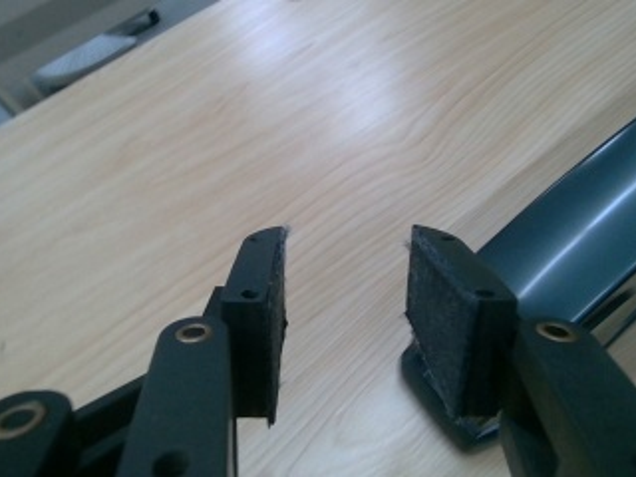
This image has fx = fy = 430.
Prompt: For the spot at [404, 450] and the spot at [513, 269], whose distance to the camera is larger?
Response: the spot at [404, 450]

Prompt: distance camera the spot at [378, 273]
Response: 234 mm

Prompt: which is deeper the spot at [541, 245] or the spot at [285, 217]
Response: the spot at [285, 217]

Prompt: how far between the spot at [404, 450] and the spot at [114, 259]
Response: 219 mm

Prompt: What distance is the spot at [519, 94] from the camera at?
Response: 288 mm

Prompt: Please estimate how far the spot at [519, 94] lies from the spot at [285, 217].
Response: 175 mm

